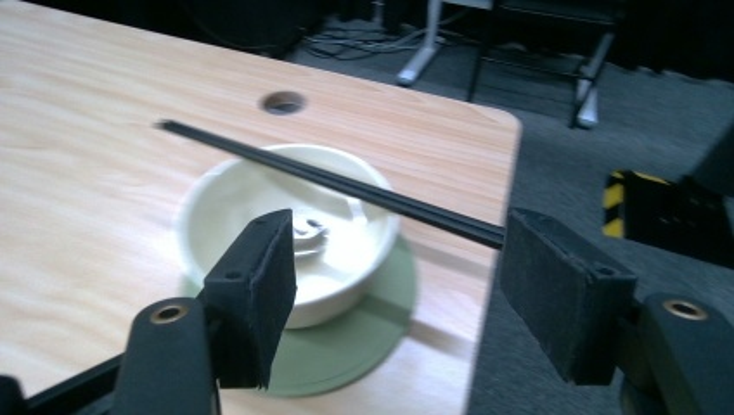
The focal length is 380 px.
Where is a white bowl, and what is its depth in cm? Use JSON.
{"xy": [243, 189], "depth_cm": 24.9}
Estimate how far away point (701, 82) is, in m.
1.802
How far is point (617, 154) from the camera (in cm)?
141.5
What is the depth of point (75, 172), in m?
0.331
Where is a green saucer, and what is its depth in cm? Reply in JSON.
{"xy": [329, 351], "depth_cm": 22.8}
